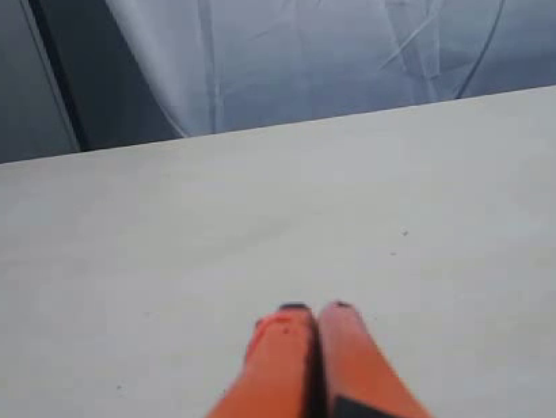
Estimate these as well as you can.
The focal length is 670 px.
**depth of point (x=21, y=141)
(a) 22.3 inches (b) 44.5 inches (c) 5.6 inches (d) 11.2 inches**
(b) 44.5 inches

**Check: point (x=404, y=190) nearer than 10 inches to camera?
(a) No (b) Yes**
(a) No

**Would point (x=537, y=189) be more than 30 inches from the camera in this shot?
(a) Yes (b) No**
(b) No

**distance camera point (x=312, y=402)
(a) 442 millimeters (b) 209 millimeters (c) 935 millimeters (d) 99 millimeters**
(d) 99 millimeters

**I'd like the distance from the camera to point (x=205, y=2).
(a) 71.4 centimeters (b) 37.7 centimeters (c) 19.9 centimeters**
(a) 71.4 centimeters

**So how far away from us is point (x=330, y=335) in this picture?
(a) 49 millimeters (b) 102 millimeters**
(b) 102 millimeters

